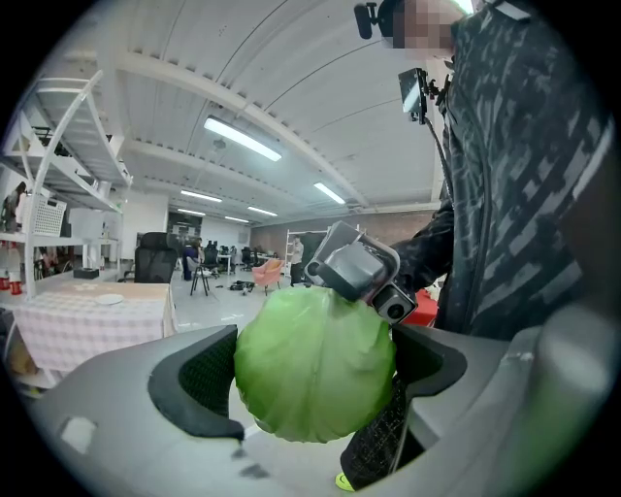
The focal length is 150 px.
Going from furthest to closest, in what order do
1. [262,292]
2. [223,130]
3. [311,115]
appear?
[262,292]
[311,115]
[223,130]

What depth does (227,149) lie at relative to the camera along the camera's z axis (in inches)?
89.15

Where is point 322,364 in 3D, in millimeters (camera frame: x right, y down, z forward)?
(5, 64, 69)

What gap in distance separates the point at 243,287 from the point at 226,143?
10.594 feet

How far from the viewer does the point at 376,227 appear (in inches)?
164.14

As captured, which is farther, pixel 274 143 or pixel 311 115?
pixel 274 143

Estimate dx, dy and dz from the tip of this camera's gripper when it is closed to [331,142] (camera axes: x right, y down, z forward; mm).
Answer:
(278, -1800, 1959)

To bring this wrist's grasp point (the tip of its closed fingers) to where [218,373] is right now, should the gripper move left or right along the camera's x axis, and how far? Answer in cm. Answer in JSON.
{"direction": "left", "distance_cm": 6.6}

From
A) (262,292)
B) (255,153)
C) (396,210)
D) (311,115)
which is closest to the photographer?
(311,115)

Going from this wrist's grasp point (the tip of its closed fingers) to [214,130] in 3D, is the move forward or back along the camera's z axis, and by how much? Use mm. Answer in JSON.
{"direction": "forward", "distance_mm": 1234}

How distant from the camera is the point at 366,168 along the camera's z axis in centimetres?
267.3

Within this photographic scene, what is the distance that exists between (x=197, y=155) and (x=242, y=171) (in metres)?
1.077

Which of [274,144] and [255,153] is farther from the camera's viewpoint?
[255,153]

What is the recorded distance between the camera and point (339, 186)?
11.850 feet

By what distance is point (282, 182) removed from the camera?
12.100 ft

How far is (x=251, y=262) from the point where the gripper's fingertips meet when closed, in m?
5.766

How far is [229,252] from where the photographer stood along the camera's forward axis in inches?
200.43

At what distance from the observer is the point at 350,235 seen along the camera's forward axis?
6.90 inches

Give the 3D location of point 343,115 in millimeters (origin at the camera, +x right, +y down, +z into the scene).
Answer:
(382, -1757, 1499)

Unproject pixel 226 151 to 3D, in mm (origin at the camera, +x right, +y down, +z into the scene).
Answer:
(-1705, -1913, 2315)

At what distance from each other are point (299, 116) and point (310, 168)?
1.319 metres

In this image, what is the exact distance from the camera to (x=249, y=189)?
13.483 ft

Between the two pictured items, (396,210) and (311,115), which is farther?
(396,210)

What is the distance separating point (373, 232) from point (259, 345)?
4.535 metres

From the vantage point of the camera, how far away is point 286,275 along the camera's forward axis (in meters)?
4.917

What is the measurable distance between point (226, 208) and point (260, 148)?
13.528 feet

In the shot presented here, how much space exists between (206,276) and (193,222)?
366.2 centimetres
